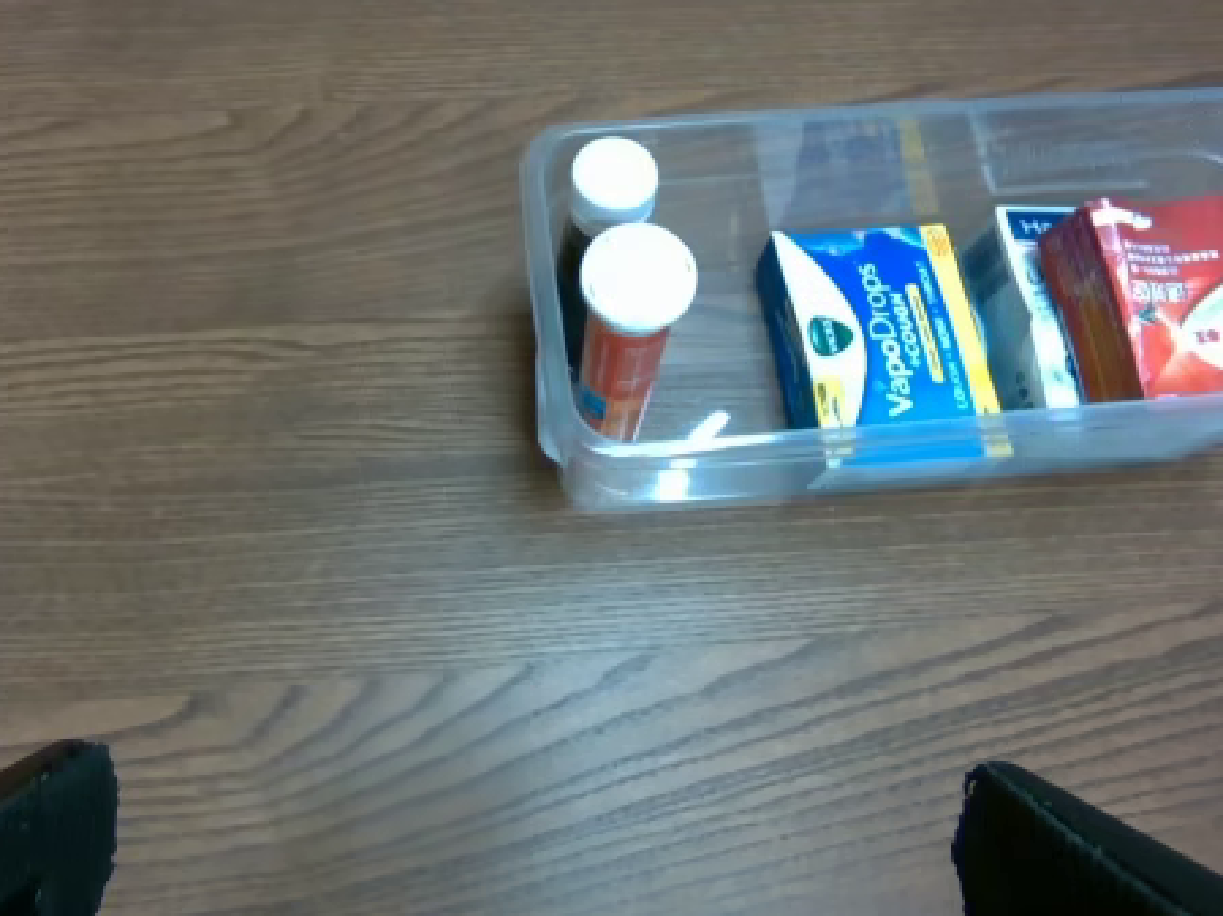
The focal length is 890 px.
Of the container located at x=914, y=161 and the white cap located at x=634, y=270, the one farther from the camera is the container.
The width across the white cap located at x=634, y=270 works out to 3.4 centimetres.
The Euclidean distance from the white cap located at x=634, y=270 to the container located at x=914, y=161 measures 17.5 centimetres.
